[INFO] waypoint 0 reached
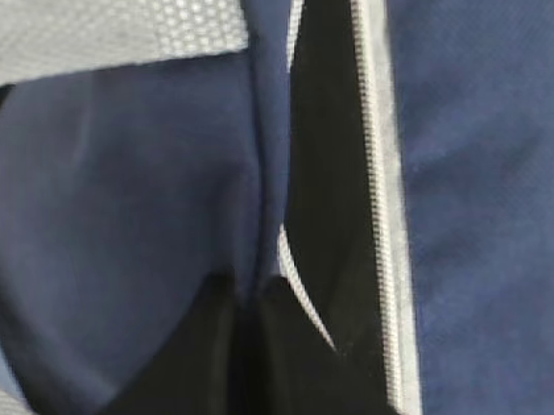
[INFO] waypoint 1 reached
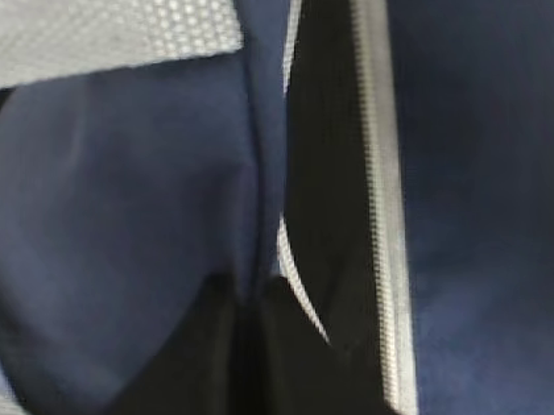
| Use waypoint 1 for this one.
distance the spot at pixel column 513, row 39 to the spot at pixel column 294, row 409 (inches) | 4 |
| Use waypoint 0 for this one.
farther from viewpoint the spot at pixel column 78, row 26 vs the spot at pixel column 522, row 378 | spot at pixel column 522, row 378 |
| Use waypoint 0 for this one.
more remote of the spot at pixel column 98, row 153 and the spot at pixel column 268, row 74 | spot at pixel column 98, row 153 |
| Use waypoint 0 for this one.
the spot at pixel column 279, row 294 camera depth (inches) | 4 |
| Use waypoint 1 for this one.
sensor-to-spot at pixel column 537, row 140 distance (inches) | 6 |
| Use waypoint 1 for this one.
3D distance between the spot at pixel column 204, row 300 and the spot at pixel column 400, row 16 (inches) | 3 |
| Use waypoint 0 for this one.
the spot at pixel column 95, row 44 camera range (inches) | 4 |
